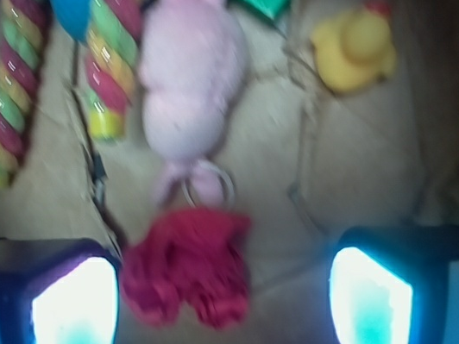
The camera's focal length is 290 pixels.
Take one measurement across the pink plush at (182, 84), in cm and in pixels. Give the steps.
True size ~ 3.7 cm
Opposite edges: (141, 80), (238, 91)
Size in pixels = sqrt((238 - 141)**2 + (91 - 80)**2) = 98 px
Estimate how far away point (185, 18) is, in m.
0.098
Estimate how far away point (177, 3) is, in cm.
10.0
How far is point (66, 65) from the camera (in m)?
0.137
